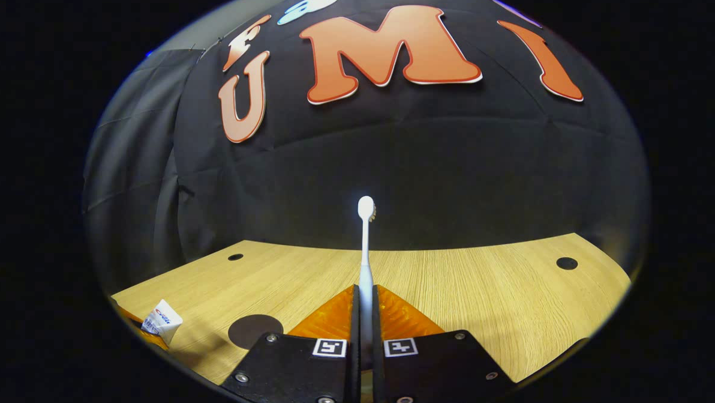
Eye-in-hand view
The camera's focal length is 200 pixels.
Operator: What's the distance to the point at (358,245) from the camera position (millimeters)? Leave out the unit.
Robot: 460
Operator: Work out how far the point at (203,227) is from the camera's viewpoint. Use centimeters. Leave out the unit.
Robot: 54.2
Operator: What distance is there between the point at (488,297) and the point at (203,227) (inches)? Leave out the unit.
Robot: 33.4
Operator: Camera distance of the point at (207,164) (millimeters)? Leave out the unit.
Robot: 517
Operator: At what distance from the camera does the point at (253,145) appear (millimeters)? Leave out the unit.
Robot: 465
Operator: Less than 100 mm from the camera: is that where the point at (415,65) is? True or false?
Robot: False.
